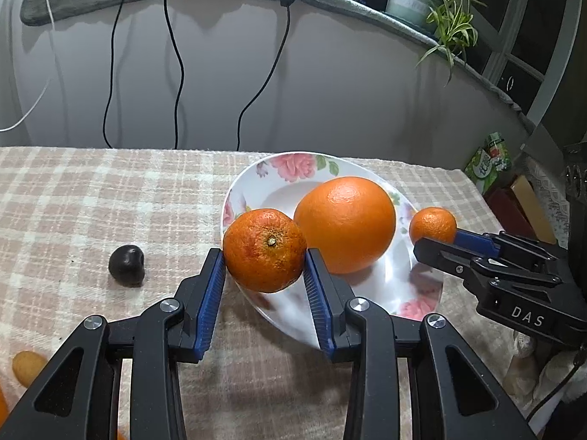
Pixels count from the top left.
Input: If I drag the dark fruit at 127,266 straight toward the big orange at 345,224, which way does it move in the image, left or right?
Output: right
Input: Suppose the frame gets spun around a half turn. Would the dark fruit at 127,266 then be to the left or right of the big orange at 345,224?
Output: right
